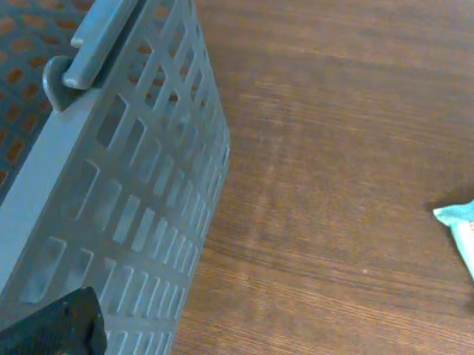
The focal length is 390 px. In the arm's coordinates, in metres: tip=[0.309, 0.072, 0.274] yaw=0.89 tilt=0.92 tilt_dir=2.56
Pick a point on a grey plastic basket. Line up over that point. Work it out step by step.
Grey plastic basket: at (98, 226)
Where the gripper would land: (332, 345)
Offset right in the image ≈ -0.107 m
Offset up in the image ≈ 0.047 m
Image right, in the arm's axes = (cos(yaw), sin(yaw)) = (cos(0.89), sin(0.89)) = (0.629, 0.777)
Image up, in the arm's axes = (-sin(yaw), cos(yaw)) = (-0.777, 0.629)
Move = offset right × image right + offset up × image up = -0.107 × (0.629, 0.777) + 0.047 × (-0.777, 0.629) = (-0.104, -0.054) m
Target = tip + move = (0.309, 0.072) + (-0.104, -0.054) = (0.205, 0.018) m
Length of the move = √((-0.104)² + (-0.054)²) = 0.117 m
Lined up before moving (within 0.02 m)? 0.117 ≥ 0.02, so no
